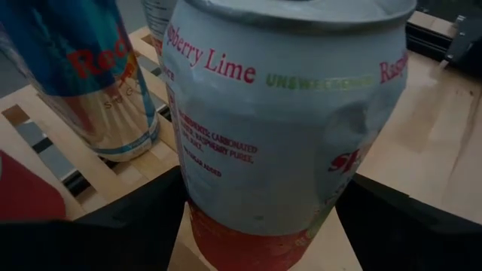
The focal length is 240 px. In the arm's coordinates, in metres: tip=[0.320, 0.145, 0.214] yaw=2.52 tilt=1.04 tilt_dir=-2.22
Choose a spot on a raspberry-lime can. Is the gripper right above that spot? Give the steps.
Raspberry-lime can: pixel (287, 135)
Going straight down, the gripper lands: below the image
Offset right in the image ≈ -0.003 m
Offset up in the image ≈ -0.023 m, ignoring height (the point only appears above the landing spot because of the viewpoint)
Image right, in the arm's axes = (cos(yaw), sin(yaw)) = (cos(2.52), sin(2.52)) = (-0.813, 0.582)
Image up, in the arm's axes = (-sin(yaw), cos(yaw)) = (-0.582, -0.813)
Move = offset right × image right + offset up × image up = -0.003 × (-0.813, 0.582) + (-0.023) × (-0.582, -0.813) = (0.016, 0.017) m
New position = tip + move = (0.320, 0.145) + (0.016, 0.017) = (0.336, 0.162) m
Distance to move = √(0.016² + 0.017²) = 0.023 m
Lined up (within 0.02 m)? 0.023 ≥ 0.02, so no
